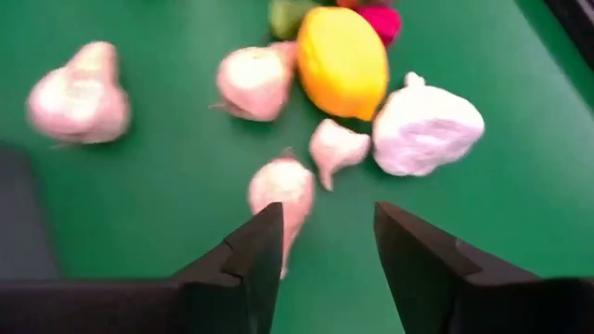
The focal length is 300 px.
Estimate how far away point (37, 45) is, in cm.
19.4
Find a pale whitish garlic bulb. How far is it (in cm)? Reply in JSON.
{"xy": [254, 75], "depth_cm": 16.6}
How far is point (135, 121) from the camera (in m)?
0.191
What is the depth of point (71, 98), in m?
0.164
